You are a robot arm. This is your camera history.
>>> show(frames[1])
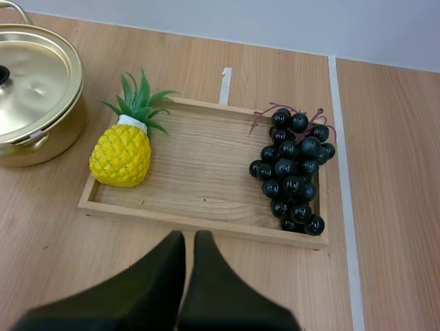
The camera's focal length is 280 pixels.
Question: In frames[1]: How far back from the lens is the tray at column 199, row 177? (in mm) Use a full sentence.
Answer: The camera is separated from the tray at column 199, row 177 by 323 millimetres.

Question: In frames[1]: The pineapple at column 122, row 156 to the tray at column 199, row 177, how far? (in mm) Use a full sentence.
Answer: The pineapple at column 122, row 156 and the tray at column 199, row 177 sit about 93 millimetres from each other.

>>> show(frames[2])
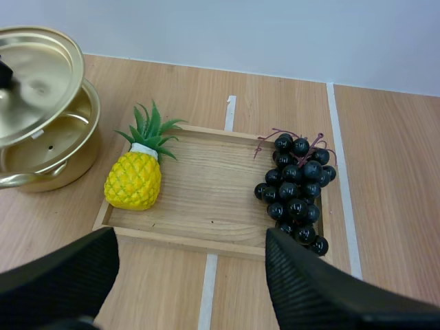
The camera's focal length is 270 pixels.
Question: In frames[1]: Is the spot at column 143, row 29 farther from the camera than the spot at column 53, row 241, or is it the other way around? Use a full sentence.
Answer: Between the spot at column 143, row 29 and the spot at column 53, row 241, the greater distance from the camera belongs to the spot at column 143, row 29.

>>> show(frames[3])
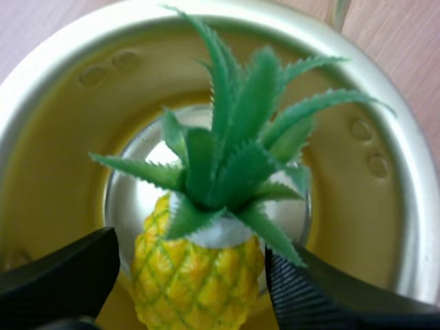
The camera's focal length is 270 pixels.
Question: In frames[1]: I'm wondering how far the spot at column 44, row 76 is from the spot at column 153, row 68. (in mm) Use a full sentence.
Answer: The distance from the spot at column 153, row 68 to the spot at column 44, row 76 is 150 millimetres.

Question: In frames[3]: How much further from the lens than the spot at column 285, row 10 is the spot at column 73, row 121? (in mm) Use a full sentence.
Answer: The front-to-back separation from the spot at column 285, row 10 back to the spot at column 73, row 121 is 26 millimetres.

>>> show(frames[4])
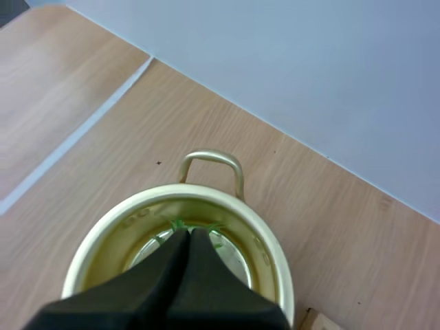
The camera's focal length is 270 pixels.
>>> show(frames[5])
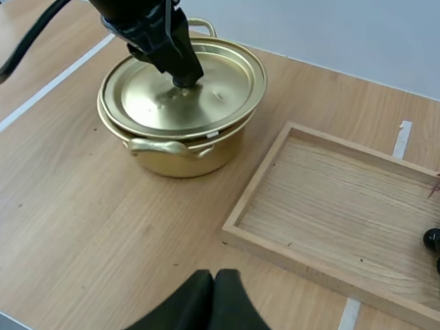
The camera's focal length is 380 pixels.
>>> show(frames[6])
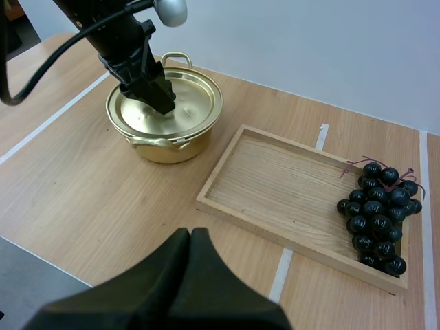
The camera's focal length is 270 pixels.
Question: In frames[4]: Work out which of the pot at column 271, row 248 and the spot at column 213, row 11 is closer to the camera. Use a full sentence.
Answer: Between the pot at column 271, row 248 and the spot at column 213, row 11, the lens is nearest to the pot at column 271, row 248.

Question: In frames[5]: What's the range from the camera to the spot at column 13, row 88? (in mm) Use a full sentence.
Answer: The scene depth at the spot at column 13, row 88 is 532 millimetres.

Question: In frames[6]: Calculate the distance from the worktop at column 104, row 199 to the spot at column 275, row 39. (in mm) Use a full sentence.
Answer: The 3D distance between the worktop at column 104, row 199 and the spot at column 275, row 39 comes to 384 millimetres.

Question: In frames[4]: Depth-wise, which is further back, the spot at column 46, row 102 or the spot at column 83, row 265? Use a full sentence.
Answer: Looking at the spot at column 46, row 102 and the spot at column 83, row 265, the one further back is the spot at column 46, row 102.

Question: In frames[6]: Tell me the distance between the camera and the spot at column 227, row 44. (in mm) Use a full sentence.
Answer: The spot at column 227, row 44 lies at roughly 508 millimetres from the camera.

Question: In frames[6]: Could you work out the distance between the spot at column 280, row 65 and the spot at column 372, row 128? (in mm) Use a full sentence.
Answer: The spot at column 280, row 65 and the spot at column 372, row 128 sit about 201 millimetres from each other.

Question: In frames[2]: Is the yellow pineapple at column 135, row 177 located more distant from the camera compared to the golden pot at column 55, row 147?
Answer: No

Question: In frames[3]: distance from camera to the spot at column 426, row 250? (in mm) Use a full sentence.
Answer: The camera sees the spot at column 426, row 250 at a depth of 85 millimetres.

